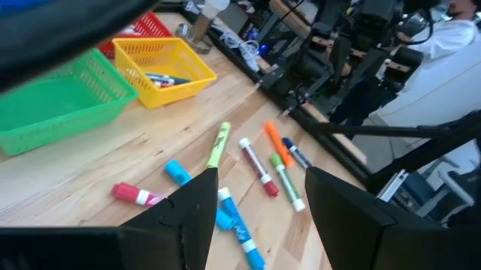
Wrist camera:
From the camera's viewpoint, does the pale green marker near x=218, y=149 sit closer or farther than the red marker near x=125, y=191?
farther
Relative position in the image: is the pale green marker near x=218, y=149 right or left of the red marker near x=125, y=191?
right
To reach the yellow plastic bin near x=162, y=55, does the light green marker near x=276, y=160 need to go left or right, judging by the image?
left
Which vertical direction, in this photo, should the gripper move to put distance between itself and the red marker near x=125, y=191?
up
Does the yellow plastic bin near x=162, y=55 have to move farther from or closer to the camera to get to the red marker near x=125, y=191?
closer
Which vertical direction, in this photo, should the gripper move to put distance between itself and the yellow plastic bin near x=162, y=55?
down
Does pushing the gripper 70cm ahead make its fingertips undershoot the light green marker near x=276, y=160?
no
